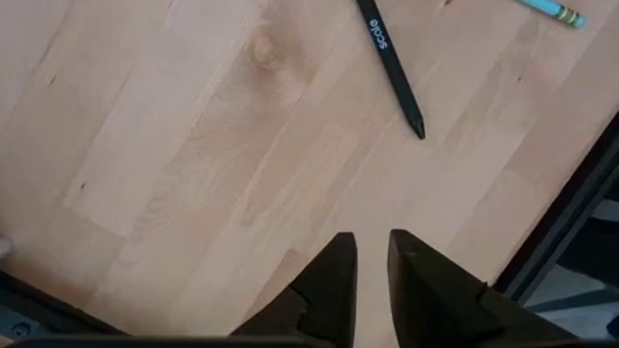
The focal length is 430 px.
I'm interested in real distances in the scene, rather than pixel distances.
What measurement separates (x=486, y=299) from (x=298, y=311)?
1.16 inches

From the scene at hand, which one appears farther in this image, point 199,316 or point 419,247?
point 199,316

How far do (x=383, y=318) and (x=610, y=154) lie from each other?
19.7cm

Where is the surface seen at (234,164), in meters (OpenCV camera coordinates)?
(-0.048, -0.006, 0.279)

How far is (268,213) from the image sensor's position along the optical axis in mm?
287

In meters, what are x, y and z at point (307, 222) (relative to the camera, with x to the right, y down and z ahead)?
(-0.001, 0.033, 0.290)

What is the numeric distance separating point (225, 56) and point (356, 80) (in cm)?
8.3

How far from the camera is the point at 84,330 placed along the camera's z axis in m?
0.279

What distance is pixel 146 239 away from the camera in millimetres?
284

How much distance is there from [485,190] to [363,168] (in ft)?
0.291

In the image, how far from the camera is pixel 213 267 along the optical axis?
11.47 inches

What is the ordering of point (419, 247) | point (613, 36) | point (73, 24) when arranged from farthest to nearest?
point (613, 36), point (73, 24), point (419, 247)

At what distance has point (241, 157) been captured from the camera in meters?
0.278

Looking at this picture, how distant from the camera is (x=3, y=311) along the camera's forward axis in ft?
0.857

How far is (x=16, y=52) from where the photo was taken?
256 mm

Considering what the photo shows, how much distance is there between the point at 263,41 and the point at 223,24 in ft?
0.084

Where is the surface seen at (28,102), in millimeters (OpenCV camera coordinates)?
(-169, -43, 262)

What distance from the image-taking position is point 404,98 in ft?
0.894

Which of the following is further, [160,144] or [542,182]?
[542,182]

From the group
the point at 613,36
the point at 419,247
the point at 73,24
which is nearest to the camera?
the point at 419,247

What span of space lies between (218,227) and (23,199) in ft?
0.400

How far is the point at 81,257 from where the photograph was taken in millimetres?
283

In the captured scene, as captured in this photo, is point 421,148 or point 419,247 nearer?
point 419,247
